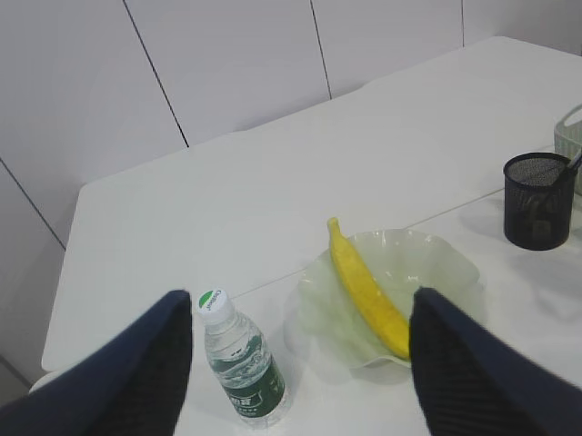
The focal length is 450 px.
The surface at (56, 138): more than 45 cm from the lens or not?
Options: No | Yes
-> Yes
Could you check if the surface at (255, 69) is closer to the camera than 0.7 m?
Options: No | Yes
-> No
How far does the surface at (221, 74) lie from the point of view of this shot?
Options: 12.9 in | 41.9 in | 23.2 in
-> 41.9 in
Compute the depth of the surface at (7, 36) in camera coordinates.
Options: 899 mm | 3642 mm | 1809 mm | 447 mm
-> 899 mm
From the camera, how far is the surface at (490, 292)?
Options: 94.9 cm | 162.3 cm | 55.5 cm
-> 55.5 cm
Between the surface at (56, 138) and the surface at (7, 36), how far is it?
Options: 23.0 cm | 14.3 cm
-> 23.0 cm
